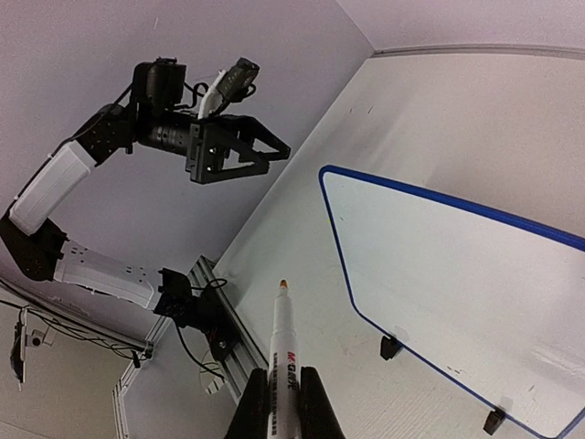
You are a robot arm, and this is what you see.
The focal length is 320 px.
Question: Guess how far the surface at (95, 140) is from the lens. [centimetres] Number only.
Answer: 35.7

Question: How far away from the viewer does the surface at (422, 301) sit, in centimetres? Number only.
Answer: 26.0

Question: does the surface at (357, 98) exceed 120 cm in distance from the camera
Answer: No.

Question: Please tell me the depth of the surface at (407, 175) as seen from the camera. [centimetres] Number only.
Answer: 48.4

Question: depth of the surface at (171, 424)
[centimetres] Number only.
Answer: 55.9

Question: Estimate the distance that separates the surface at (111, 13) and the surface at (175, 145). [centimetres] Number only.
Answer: 42.2

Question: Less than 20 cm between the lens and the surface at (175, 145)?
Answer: No.

